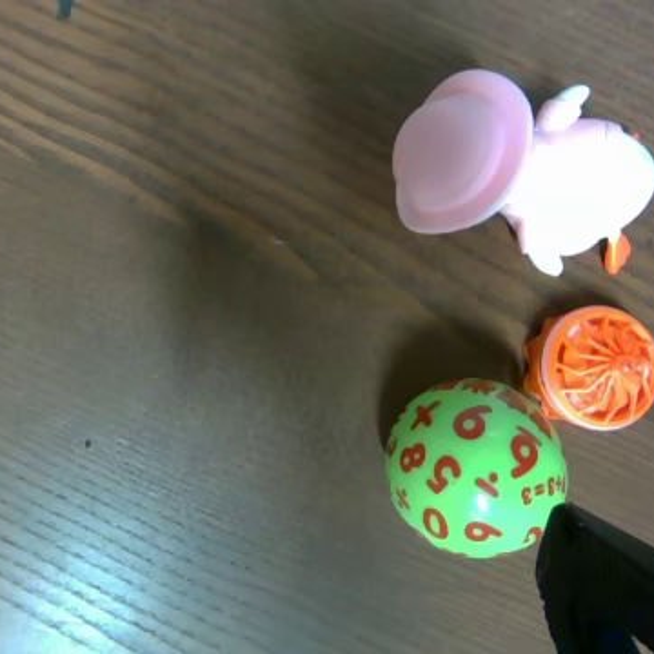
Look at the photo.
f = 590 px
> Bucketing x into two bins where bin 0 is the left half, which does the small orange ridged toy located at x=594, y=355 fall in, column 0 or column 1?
column 1
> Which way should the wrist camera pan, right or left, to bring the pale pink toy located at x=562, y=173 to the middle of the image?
right
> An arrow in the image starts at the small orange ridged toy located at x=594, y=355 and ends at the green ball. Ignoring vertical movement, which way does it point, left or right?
left
